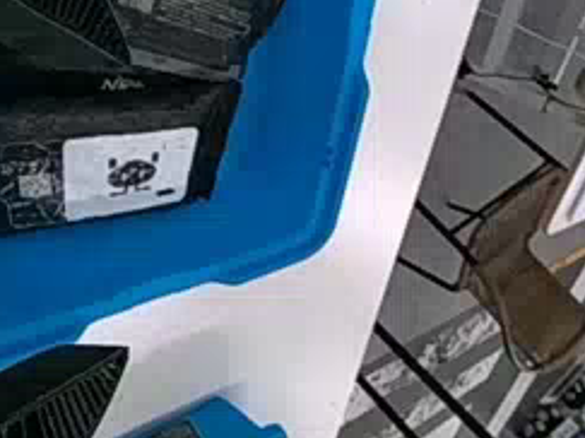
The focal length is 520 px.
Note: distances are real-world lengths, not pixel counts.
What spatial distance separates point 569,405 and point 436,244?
6756mm

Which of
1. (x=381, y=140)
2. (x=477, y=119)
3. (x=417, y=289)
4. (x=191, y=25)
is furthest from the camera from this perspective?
(x=417, y=289)

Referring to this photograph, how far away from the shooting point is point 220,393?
20.34 inches

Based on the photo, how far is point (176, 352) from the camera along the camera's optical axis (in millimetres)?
443

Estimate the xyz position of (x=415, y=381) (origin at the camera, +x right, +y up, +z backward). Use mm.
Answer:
(784, -1036, -3306)

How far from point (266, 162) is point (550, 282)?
1728mm

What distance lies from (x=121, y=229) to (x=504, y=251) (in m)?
1.698

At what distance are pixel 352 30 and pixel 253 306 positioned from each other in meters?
0.279

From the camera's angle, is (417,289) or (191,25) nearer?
(191,25)

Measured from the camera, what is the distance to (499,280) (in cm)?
180.9

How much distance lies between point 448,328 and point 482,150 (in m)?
1.361

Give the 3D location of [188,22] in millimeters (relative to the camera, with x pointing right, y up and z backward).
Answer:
(-51, 97, -257)

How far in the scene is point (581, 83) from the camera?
51.19 inches

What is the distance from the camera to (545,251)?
349.1cm

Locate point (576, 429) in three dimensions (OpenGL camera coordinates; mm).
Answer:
(4044, -3006, -7254)

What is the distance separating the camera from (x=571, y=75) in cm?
228.2

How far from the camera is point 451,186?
7.042 ft

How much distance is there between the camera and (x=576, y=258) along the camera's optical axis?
13.090 ft

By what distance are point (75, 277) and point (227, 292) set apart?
173 mm

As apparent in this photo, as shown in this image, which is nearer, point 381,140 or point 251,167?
point 251,167

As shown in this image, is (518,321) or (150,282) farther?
(518,321)

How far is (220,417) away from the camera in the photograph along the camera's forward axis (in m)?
0.487

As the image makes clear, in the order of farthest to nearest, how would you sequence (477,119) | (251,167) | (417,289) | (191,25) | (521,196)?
1. (417,289)
2. (477,119)
3. (521,196)
4. (251,167)
5. (191,25)
